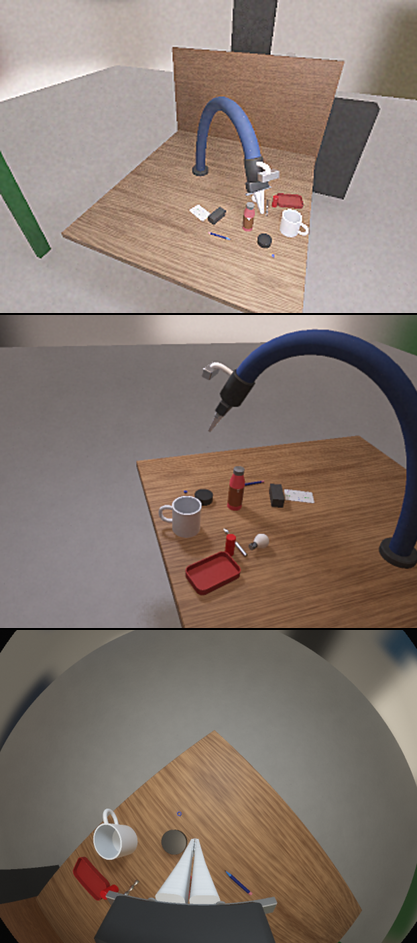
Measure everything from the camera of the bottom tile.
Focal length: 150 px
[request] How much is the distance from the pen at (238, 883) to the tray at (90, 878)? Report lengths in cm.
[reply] roughly 39.2 cm
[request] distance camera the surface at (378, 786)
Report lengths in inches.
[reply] roughly 44.7 in
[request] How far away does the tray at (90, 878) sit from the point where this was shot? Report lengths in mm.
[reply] roughly 279 mm
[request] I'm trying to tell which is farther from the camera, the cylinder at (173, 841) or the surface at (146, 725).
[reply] the surface at (146, 725)
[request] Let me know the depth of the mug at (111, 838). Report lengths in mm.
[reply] roughly 312 mm
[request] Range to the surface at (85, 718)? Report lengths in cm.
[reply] roughly 122.4 cm
